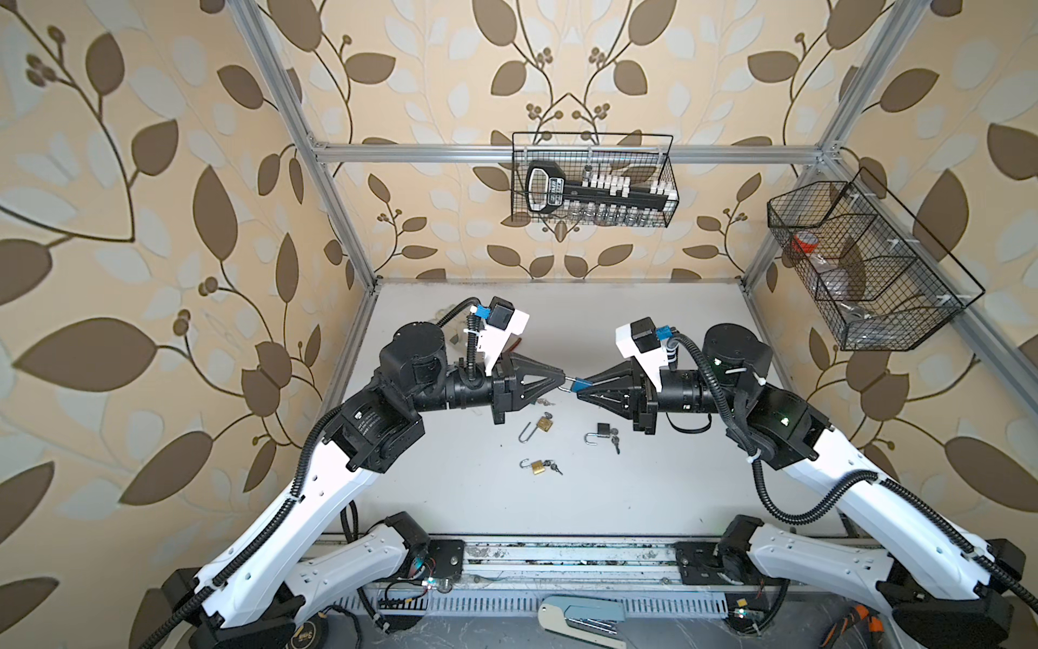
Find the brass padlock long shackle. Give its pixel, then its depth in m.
(545, 422), 0.933 m
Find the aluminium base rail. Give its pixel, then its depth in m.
(491, 563), 0.766 m
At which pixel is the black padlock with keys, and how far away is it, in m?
(603, 429), 0.915 m
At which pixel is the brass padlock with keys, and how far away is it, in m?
(537, 467), 0.862 m
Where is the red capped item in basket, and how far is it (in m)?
(805, 242), 0.892 m
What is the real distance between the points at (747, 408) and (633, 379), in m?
0.132
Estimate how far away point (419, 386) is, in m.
0.455
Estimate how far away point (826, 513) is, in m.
0.418
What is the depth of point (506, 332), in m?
0.485
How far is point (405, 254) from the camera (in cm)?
120.1
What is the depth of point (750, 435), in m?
0.456
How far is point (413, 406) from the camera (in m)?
0.453
